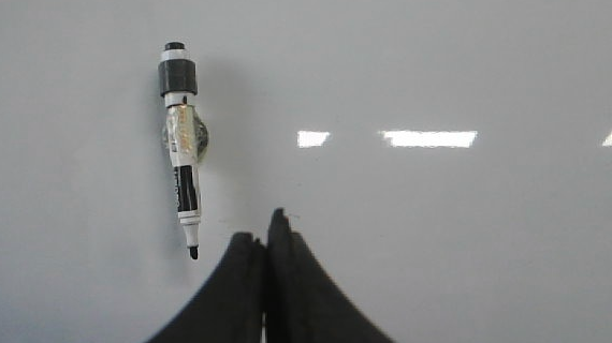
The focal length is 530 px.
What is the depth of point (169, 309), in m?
0.35
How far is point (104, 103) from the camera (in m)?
0.36
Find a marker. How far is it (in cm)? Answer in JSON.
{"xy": [176, 74], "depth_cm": 33.3}
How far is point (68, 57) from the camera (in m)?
0.37
